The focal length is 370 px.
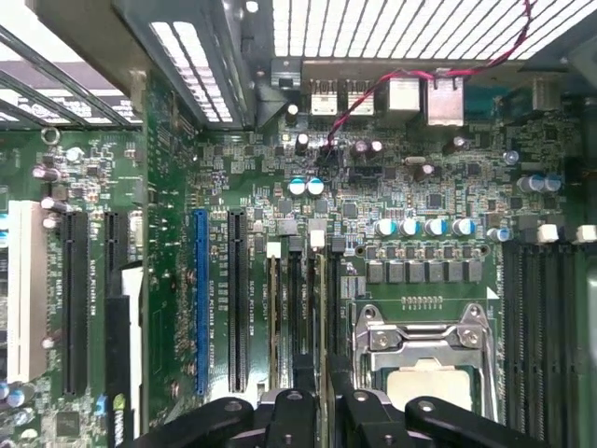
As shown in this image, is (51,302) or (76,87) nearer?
(76,87)

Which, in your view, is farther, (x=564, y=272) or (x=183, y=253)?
(x=564, y=272)

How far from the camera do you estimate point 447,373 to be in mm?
186

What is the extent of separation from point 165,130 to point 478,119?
0.160 m

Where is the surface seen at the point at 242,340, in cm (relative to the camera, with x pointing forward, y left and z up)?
(18.7, 2.8, -5.6)

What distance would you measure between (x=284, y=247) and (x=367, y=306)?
52 millimetres

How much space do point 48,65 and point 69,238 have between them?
8.8cm

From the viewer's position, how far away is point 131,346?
120 millimetres

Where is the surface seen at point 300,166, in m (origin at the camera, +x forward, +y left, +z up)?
(0.193, -0.002, 0.033)

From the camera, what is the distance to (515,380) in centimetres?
19.3

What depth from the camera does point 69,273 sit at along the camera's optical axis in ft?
0.595

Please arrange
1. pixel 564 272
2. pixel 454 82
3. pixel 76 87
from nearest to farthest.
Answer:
pixel 76 87 → pixel 454 82 → pixel 564 272

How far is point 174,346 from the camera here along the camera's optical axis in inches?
5.68

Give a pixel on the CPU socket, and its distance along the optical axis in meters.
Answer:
[431,367], 0.187 meters

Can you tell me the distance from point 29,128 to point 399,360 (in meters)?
0.222

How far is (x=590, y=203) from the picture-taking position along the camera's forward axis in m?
0.196

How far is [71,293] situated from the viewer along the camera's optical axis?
0.596 feet

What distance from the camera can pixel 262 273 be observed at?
19.1 cm
